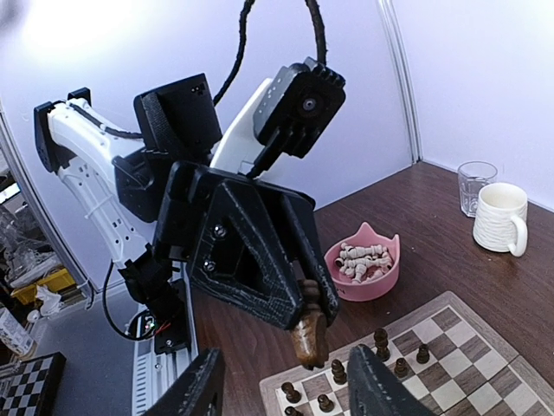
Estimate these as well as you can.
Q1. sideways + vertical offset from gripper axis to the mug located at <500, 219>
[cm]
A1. right: 34.5 centimetres, down: 8.4 centimetres

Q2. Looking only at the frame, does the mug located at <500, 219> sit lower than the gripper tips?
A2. no

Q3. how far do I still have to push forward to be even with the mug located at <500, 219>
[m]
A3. ~0.274 metres

